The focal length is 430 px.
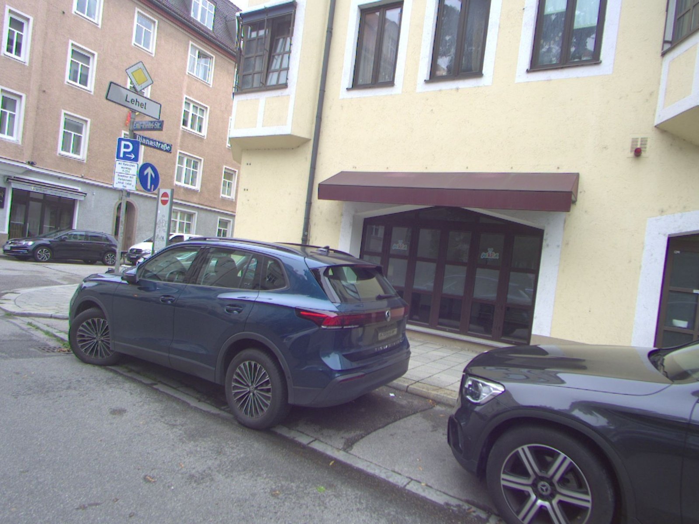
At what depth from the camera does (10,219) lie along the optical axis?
67.8 ft

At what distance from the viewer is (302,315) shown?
3.69 metres

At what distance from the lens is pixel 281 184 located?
10695 mm

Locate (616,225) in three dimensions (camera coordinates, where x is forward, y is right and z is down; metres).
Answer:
(6.92, 4.38, -0.57)

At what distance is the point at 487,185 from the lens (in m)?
7.38

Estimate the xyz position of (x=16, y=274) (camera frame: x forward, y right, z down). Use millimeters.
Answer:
(12790, -9574, 374)

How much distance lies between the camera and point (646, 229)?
670 centimetres

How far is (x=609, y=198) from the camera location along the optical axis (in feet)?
23.0

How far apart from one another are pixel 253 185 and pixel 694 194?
9114 millimetres

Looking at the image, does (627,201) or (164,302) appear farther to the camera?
(627,201)

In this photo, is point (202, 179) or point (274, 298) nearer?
point (274, 298)

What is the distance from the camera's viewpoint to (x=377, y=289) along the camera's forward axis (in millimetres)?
4672

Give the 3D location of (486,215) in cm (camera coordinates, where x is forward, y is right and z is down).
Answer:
(850, 272, -90)

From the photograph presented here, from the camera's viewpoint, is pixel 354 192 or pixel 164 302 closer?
pixel 164 302

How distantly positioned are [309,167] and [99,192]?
18480 millimetres

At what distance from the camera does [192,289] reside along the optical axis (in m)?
4.45

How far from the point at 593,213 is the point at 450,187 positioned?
2415mm

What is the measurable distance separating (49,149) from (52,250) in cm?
673

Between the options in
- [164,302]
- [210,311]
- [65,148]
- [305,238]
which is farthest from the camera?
[65,148]

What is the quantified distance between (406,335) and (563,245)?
430cm

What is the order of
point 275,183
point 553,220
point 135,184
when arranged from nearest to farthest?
point 553,220 < point 135,184 < point 275,183

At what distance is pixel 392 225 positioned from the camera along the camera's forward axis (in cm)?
950

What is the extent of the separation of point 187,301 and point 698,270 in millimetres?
7504
